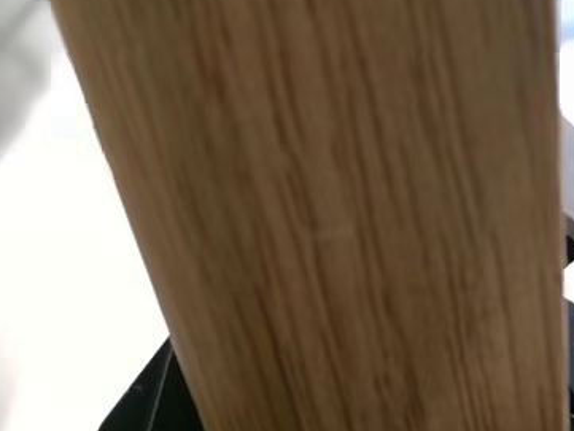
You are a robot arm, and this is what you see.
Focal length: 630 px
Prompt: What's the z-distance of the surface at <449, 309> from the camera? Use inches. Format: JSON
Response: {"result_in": 2.1}

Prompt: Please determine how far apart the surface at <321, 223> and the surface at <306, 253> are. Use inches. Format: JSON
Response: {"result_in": 0.1}

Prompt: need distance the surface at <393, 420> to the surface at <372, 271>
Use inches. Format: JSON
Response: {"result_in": 0.5}

